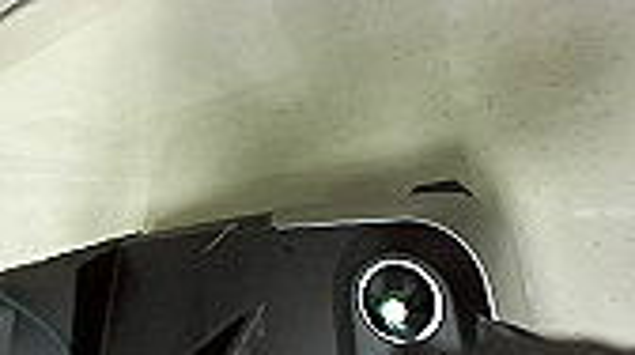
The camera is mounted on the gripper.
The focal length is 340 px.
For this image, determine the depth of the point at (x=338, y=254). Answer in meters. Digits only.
0.243
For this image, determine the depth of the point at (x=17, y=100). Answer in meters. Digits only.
0.961
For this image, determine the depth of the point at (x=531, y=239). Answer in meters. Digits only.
0.419
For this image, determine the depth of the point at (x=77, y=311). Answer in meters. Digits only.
0.379
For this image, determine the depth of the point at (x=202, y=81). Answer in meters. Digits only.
0.688
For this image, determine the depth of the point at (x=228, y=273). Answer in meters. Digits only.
0.287
